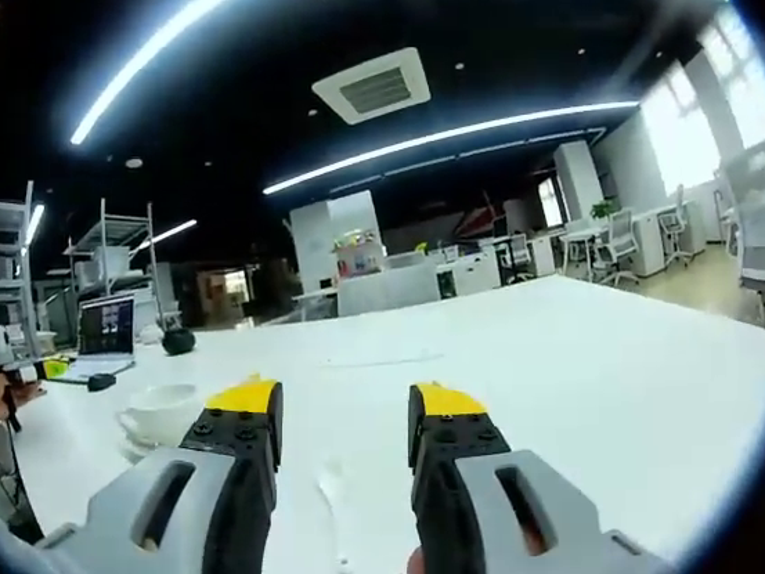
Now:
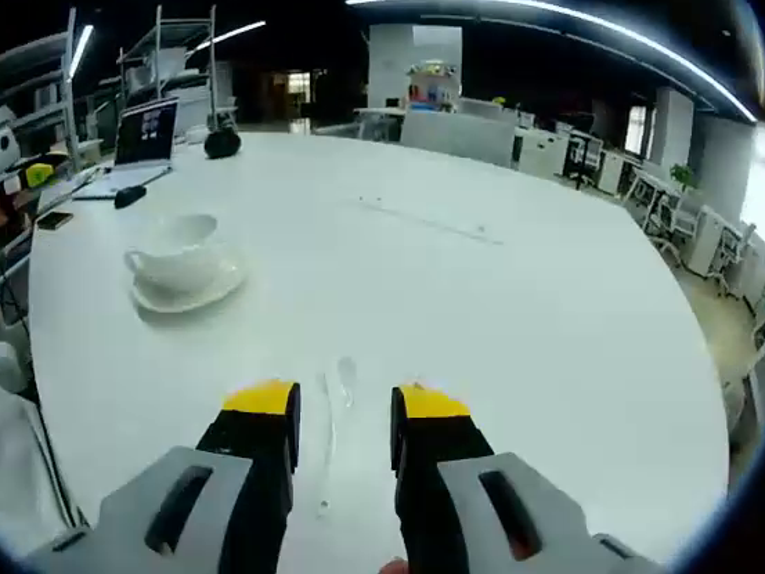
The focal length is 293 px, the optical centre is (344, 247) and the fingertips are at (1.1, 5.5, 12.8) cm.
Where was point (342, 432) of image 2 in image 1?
[341, 512]
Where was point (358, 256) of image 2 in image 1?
[323, 399]
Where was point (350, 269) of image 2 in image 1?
[318, 409]
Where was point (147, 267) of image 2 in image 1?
[142, 421]
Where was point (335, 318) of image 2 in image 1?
[315, 441]
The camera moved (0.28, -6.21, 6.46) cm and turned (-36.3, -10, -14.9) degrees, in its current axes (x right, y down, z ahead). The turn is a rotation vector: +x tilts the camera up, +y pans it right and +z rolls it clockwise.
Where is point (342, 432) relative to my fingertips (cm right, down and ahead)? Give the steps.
Same point in image 1: (341, 512)
Lens distortion: too large to triangulate
Depth by eye ≈ 17.7 cm
Right of the camera ≈ -0.2 cm
Down from the camera ≈ 13.1 cm
Offset = (right, down, depth) - fingertips = (-0.2, 13.1, 17.7) - (1.1, 5.5, 12.8) = (-1.3, 7.6, 4.9) cm
Between the fingers? no
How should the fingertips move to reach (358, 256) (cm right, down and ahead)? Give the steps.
Same point in image 1: (323, 399)
Lens distortion: too large to triangulate
Depth by eye ≈ 37.9 cm
Right of the camera = (x - centre x) · depth / focal length = (358 - 344) · 37.9 / 293 = 1.8 cm
Down from the camera = (y - centre y) · depth / focal length = (256 - 247) · 37.9 / 293 = 1.2 cm
Offset = (right, down, depth) - fingertips = (1.8, 1.2, 37.9) - (1.1, 5.5, 12.8) = (0.7, -4.3, 25.1) cm
Between the fingers? no
